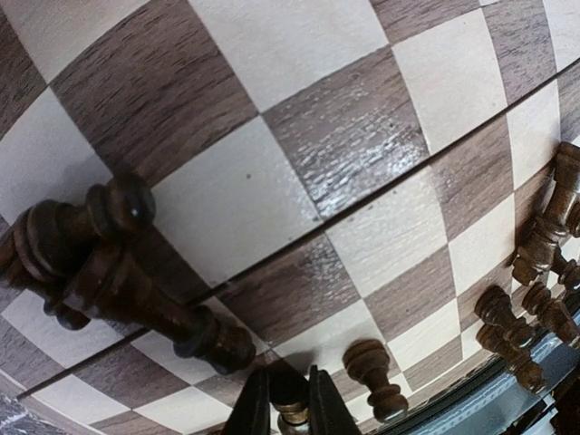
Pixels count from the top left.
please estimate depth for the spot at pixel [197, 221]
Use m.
0.064
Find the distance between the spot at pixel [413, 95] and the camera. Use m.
0.061
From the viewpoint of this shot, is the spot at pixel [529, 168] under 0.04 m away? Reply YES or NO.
NO
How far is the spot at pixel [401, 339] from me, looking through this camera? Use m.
0.102
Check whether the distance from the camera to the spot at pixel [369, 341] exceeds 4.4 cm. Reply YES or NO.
YES
